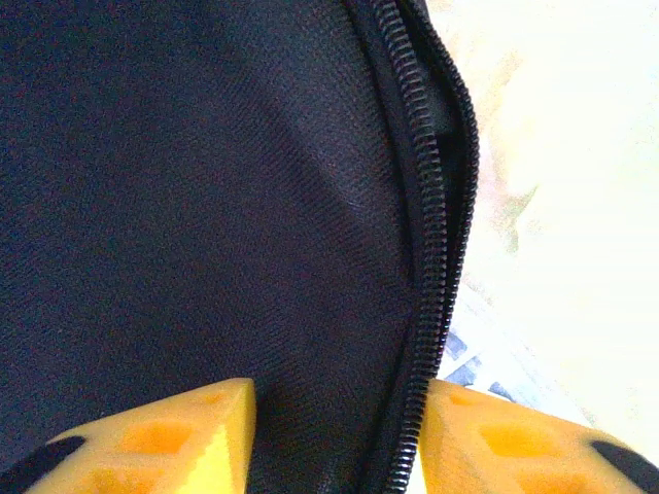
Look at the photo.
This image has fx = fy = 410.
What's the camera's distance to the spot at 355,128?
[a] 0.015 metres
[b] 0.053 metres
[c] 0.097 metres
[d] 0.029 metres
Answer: [c]
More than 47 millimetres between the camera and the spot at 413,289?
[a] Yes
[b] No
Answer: [a]
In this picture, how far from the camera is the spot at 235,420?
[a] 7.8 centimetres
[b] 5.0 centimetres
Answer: [a]
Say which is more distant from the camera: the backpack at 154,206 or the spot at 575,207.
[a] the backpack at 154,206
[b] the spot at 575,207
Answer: [b]
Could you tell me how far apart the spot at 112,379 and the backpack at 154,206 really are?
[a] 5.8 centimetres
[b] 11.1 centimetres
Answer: [a]
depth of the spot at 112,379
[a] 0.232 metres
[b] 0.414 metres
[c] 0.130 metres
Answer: [c]
